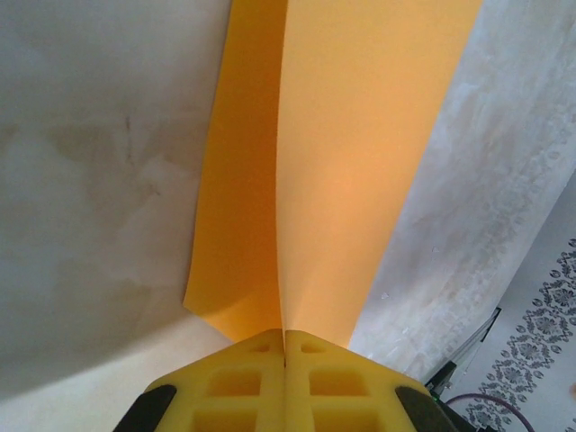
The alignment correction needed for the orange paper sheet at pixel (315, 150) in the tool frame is 1cm right and 5cm up.
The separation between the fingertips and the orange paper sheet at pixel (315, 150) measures 5cm.
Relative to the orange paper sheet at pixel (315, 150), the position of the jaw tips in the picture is lower.
